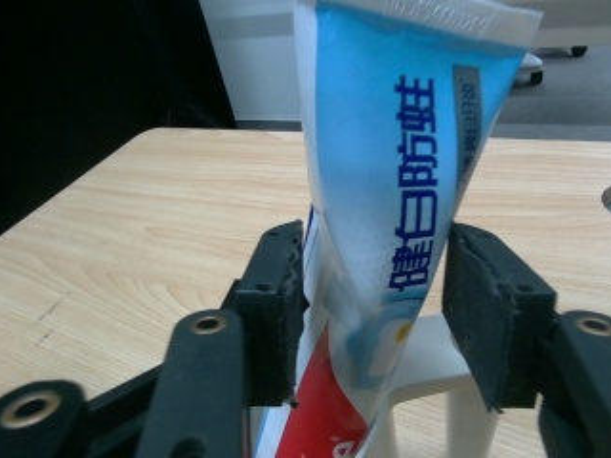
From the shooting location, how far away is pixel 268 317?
72 millimetres

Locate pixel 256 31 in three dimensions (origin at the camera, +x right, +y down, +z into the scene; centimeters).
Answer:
(-17.5, -72.1, 152.6)

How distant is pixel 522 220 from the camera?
28.9cm

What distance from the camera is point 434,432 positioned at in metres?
0.196

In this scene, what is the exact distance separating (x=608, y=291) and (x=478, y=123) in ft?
0.736

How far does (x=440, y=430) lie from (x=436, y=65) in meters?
0.185

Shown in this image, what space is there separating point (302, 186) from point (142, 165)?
215 mm

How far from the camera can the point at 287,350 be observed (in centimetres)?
7.5

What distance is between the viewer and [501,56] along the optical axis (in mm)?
71

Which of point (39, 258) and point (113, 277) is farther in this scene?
point (39, 258)

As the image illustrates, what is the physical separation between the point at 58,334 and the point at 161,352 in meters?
0.088

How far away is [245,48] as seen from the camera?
1.594 metres

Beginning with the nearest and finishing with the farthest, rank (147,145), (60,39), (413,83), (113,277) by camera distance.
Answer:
(413,83), (113,277), (147,145), (60,39)

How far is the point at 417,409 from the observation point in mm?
207

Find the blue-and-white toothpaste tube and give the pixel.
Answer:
(394, 189)

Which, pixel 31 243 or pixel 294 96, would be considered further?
pixel 294 96

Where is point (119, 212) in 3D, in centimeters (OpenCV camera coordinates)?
(-18.0, -1.6, 41.9)

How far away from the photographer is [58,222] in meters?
0.429
